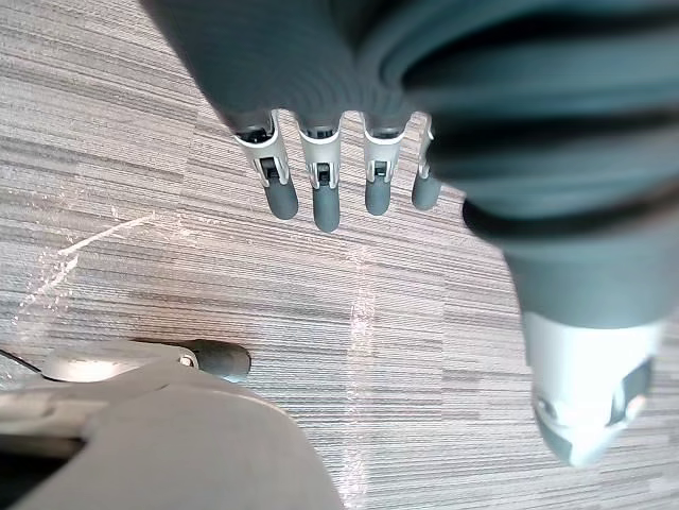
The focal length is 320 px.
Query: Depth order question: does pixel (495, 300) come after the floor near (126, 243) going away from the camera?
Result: yes
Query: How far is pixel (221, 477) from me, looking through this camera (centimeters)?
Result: 10.6 centimeters.
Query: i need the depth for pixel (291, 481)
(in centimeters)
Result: 12.1 centimeters from the camera.
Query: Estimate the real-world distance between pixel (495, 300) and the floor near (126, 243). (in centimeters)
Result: Somewhere around 73.5 centimeters.
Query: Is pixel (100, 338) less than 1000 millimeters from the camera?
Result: yes
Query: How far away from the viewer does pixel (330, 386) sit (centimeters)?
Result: Depth: 58.2 centimeters.
